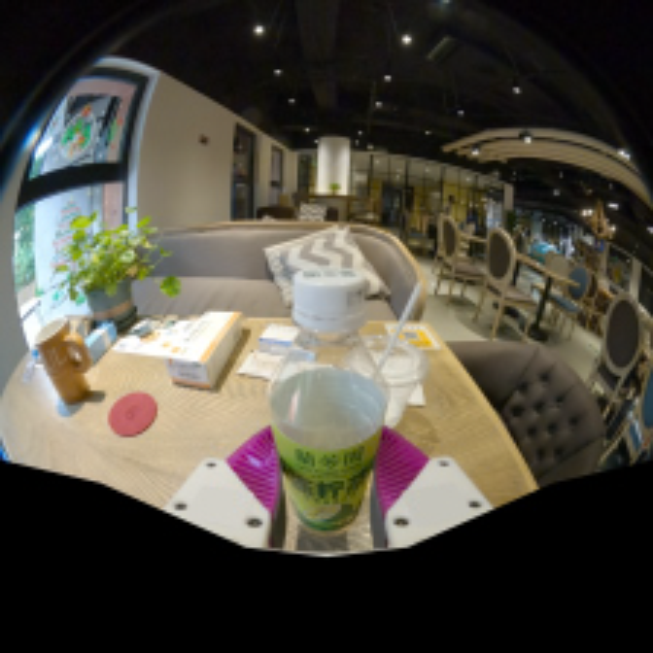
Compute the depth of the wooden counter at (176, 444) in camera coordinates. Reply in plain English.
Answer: In camera coordinates, the wooden counter at (176, 444) has a depth of 240 millimeters.
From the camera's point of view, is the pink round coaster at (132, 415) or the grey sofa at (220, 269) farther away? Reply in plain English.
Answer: Comparing the pink round coaster at (132, 415) and the grey sofa at (220, 269), the more distant object is the grey sofa.
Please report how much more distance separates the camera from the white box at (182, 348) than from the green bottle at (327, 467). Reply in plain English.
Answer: Relative to the camera, the white box at (182, 348) is deeper than the green bottle at (327, 467) by 236 millimeters.
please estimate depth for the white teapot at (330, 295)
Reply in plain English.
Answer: As far as I can tell, the white teapot at (330, 295) is 81 millimeters from the camera.
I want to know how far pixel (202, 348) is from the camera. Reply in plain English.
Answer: The photo places pixel (202, 348) at a depth of 339 millimeters.
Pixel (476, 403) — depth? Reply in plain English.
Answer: The range from the camera to pixel (476, 403) is 333 millimeters.
